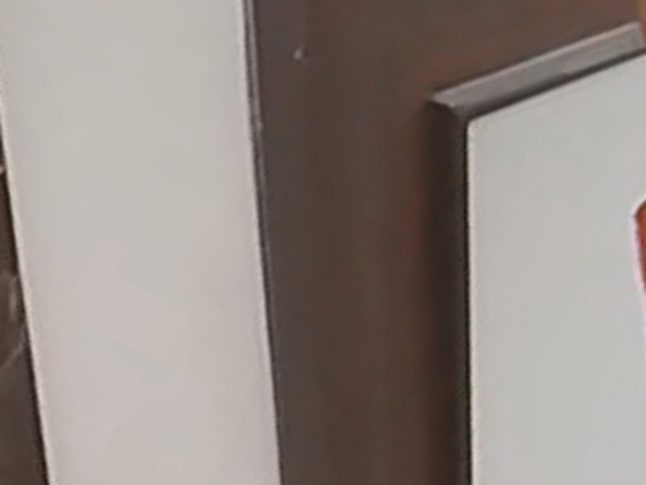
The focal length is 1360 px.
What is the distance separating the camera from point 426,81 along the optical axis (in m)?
0.540

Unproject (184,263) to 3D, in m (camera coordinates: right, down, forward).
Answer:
(-0.048, 0.007, 0.481)

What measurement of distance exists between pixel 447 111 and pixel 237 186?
10.3 centimetres

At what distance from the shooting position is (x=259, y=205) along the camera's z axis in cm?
50.0

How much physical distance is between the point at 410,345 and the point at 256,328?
3.48 inches

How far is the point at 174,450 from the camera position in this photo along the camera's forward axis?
0.505 m

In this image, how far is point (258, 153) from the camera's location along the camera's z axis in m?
0.489

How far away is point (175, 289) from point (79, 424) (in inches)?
2.16

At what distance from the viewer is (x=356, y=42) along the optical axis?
503 millimetres

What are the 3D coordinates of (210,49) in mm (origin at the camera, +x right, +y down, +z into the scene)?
(-38, -65, 460)

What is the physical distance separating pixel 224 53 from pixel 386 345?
161 mm

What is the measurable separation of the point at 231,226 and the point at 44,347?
7.8 centimetres

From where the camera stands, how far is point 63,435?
47.0 cm

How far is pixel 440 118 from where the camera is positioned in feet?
1.779

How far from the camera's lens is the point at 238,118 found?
475mm

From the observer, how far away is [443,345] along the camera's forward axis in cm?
58.7

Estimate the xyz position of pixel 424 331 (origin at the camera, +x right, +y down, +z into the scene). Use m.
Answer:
(0.043, 0.037, 0.576)
